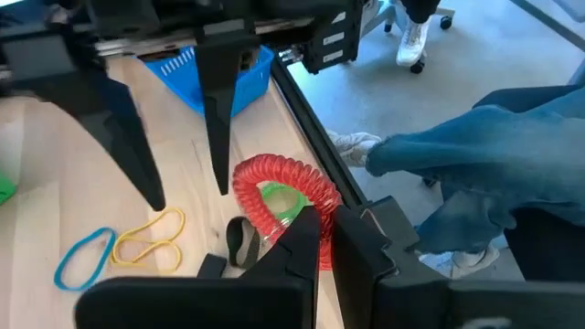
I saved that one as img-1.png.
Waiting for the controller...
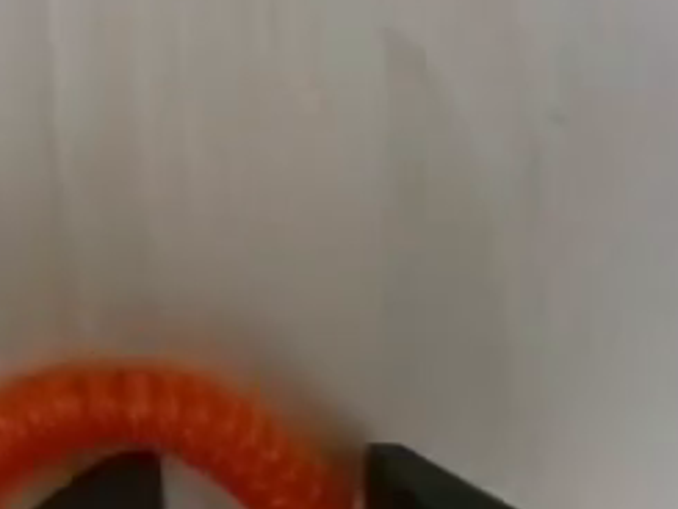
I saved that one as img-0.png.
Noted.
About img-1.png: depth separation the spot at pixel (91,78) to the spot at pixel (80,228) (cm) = 19.1
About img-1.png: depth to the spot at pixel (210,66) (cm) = 13.3
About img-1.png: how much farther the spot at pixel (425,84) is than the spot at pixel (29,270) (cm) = 113.1
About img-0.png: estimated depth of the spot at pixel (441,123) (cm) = 9.4
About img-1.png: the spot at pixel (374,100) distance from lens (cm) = 140.5
